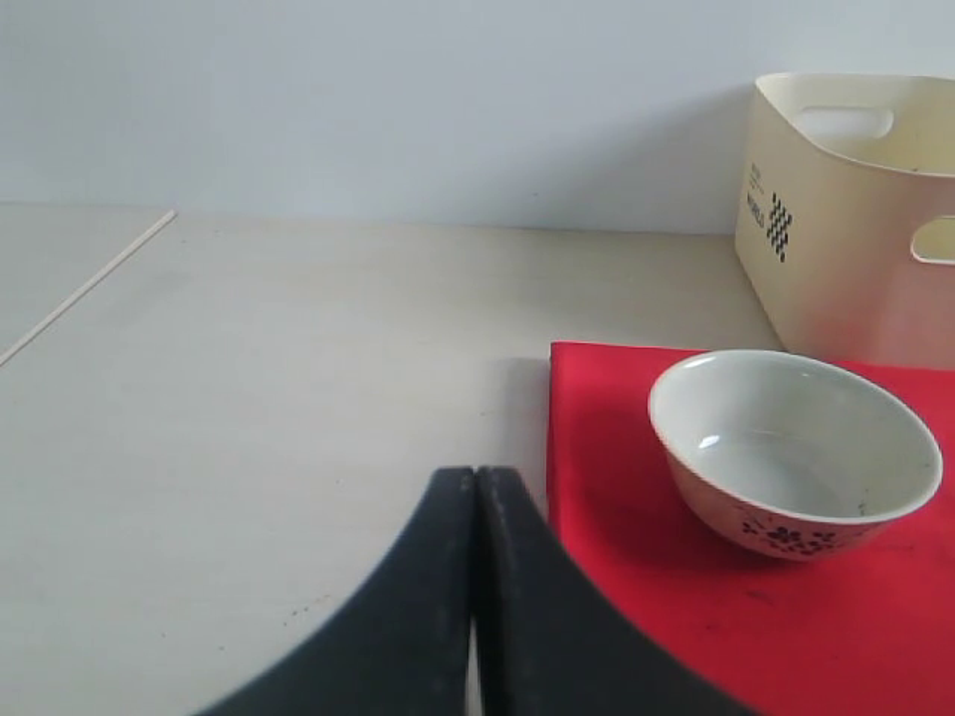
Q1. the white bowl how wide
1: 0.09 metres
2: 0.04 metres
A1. 1

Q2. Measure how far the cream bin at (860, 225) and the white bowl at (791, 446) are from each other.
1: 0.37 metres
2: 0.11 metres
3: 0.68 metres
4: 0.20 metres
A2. 2

